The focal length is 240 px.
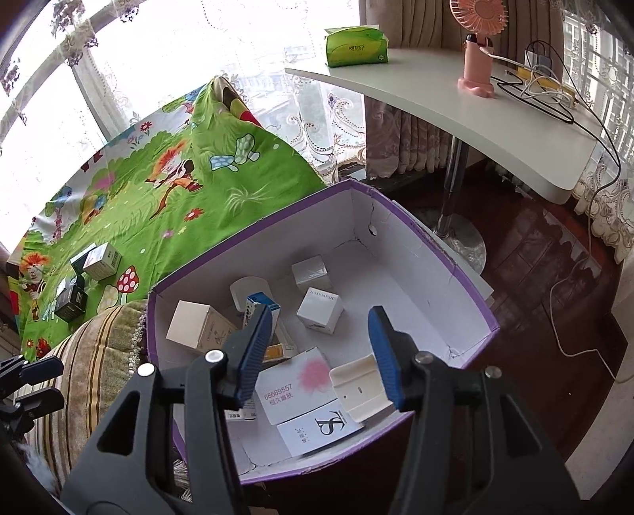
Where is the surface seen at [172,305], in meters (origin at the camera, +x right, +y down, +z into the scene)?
(-0.191, 0.076, 0.266)

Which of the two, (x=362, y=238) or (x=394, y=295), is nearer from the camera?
(x=394, y=295)

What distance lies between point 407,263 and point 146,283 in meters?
0.343

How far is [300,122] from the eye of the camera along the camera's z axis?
778 millimetres

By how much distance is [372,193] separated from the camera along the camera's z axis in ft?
0.915

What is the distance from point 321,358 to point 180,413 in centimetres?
16.6

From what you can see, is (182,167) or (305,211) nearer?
(305,211)

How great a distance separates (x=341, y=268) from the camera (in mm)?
353

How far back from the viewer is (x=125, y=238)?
13.67 inches

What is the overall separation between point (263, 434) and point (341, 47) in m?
0.657

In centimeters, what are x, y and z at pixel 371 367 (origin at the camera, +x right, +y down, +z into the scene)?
(5.4, 13.0, 23.7)

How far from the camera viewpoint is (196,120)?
441mm

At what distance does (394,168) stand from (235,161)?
83.7 centimetres

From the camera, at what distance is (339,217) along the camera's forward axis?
33.3cm

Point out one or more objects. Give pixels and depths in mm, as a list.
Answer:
- purple box [432, 254]: 226 mm

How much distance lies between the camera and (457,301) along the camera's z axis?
208mm

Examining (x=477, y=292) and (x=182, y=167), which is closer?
(x=477, y=292)

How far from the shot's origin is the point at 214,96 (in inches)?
15.57
